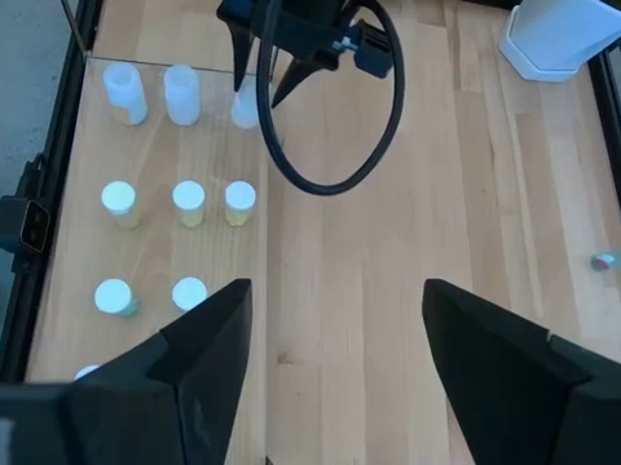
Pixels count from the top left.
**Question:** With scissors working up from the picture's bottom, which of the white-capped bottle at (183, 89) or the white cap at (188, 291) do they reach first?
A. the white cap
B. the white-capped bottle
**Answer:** A

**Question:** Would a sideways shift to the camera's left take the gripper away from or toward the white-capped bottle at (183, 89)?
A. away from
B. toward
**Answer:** B

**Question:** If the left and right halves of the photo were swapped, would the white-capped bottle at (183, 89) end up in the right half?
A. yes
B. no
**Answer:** A

